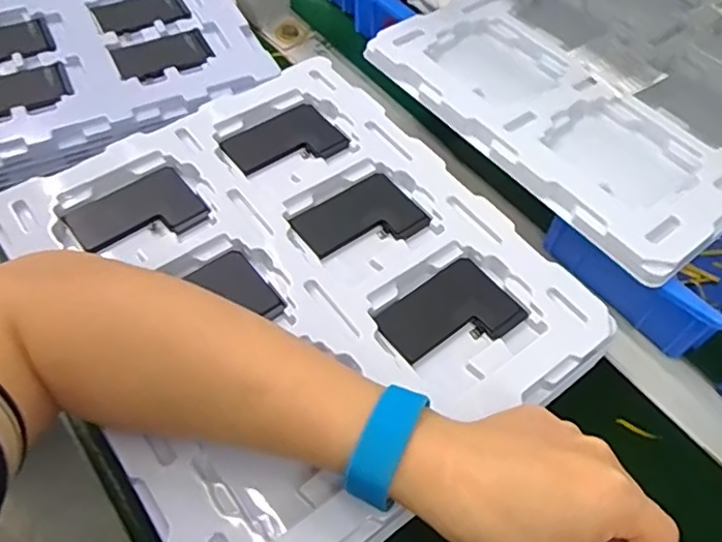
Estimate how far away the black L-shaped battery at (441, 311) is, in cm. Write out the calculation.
Opposite edges: (401, 356), (501, 288)
Physical size: about 7.5 cm
Apparent size = sqrt((501 - 401)^2 + (356 - 288)^2) = 121 px
Focal length: about 600 px
Depth = focal length * physical size / apparent size = 600 * 7.5 / 121 = 37.2 cm
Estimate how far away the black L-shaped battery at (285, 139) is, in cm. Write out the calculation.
Opposite edges: (220, 147), (349, 140)
Physical size: about 9.7 cm
Apparent size = sqrt((349 - 220)^2 + (147 - 140)^2) = 129 px
Depth = focal length * physical size / apparent size = 600 * 9.7 / 129 = 45.1 cm
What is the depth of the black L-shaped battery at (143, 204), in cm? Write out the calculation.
Opposite edges: (78, 241), (191, 190)
Physical size: about 8.5 cm
Apparent size = sqrt((191 - 78)^2 + (241 - 190)^2) = 124 px
Depth = focal length * physical size / apparent size = 600 * 8.5 / 124 = 41.1 cm
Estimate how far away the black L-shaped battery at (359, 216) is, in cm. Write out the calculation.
Opposite edges: (310, 248), (408, 197)
Physical size: about 7.6 cm
Apparent size = sqrt((408 - 310)^2 + (248 - 197)^2) = 110 px
Depth = focal length * physical size / apparent size = 600 * 7.6 / 110 = 41.5 cm
